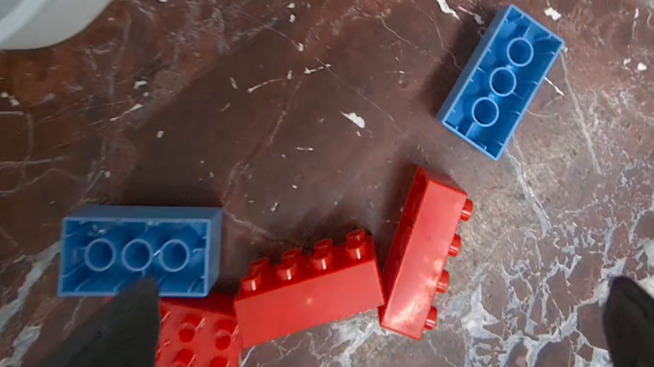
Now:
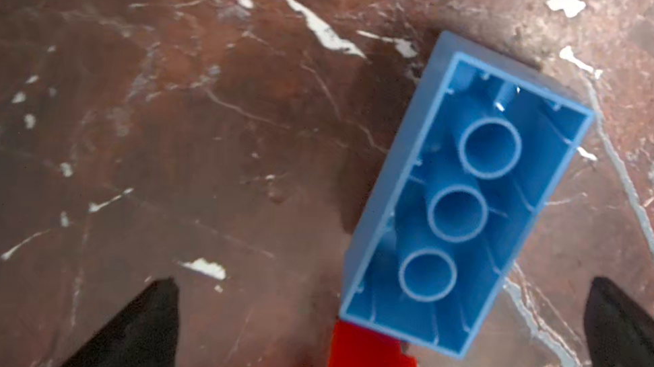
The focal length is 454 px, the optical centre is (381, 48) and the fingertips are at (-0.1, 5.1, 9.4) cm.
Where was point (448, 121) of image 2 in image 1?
[503, 35]
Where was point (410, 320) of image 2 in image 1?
[475, 134]
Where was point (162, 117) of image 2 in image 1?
[357, 29]
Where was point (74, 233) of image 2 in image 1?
[292, 83]
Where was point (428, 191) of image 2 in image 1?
[491, 67]
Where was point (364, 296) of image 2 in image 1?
[456, 114]
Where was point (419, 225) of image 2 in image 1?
[485, 83]
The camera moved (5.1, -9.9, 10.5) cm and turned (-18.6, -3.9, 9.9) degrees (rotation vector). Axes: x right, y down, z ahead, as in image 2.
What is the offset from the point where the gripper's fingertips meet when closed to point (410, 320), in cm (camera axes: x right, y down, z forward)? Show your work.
Match in image 1: (475, 134)
Lens distortion: small
Without the rotation = (475, 134) rotated by (18.6, 3.9, -9.9) degrees = (508, -34)
Disparity in y = -34 - 320 = -354 px
Pixels from centre = -34 - 48 = -82 px
Depth = (focal length * move down - pixels from centre * move ahead) / disparity = (454 * (-9.9) - (-82) * 10.5) / (-354) = (-4494.6 - (-861)) / (-354) = -3633.6 / (-354) = 10.3 cm
Right of the camera ~ 0.7 cm
Down from the camera ~ 5.8 cm
From the fingertips = (right, down, depth) - fingertips = (0.7, 5.8, 10.3) - (-0.1, 5.1, 9.4) = (0.8, 0.7, 0.9) cm
Between the fingers? maybe
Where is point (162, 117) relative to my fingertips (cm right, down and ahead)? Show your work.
Match in image 1: (357, 29)
Lens distortion: small
Without the rotation = (357, 29) rotated by (18.6, 3.9, -9.9) degrees = (371, -123)
Disparity in y = -123 - 117 = -240 px
Pixels from centre = -123 - 48 = -171 px
Depth = (focal length * move down - pixels from centre * move ahead) / disparity = (454 * (-9.9) - (-171) * 10.5) / (-240) = (-4494.6 - (-1795.5)) / (-240) = -2699.1 / (-240) = 11.2 cm
Right of the camera = (x - centre x) * depth / focal length = (162 - 381) * 11.2 / 454 = -5.4 cm
Down from the camera = (y - centre y) * depth / focal length = (117 - 48) * 11.2 / 454 = 1.7 cm
From the fingertips = (right, down, depth) - fingertips = (-5.4, 1.7, 11.2) - (-0.1, 5.1, 9.4) = (-5.3, -3.4, 1.8) cm
Between the fingers? no
